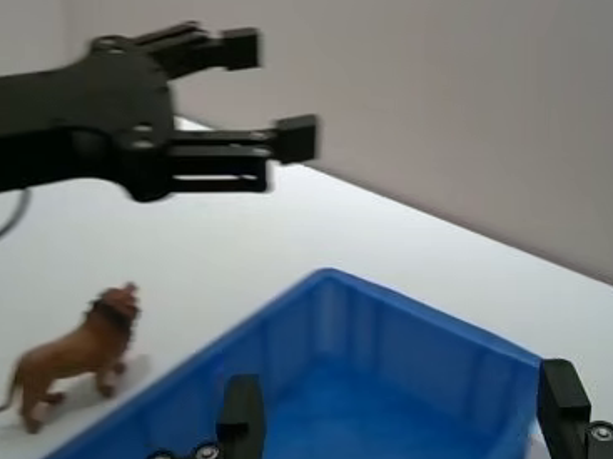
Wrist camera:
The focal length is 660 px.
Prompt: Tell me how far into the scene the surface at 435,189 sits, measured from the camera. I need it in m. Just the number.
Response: 0.680

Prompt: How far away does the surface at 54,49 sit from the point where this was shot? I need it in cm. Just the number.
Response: 100.5

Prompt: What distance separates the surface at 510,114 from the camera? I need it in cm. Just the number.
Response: 58.9

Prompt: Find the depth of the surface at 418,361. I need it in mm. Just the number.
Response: 434

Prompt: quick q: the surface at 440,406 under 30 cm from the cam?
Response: nope

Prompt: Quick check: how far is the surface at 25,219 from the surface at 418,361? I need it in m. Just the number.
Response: 0.430

